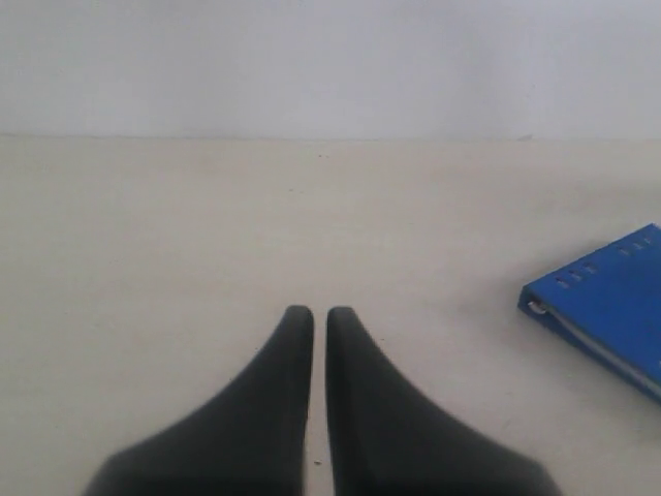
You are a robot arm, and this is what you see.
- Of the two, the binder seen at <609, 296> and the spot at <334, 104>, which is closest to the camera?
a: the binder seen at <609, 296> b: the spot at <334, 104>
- a: the binder seen at <609, 296>
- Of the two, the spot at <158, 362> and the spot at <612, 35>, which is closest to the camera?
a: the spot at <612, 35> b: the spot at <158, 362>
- b: the spot at <158, 362>
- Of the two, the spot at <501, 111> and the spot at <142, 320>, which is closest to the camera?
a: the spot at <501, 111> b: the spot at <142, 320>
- b: the spot at <142, 320>
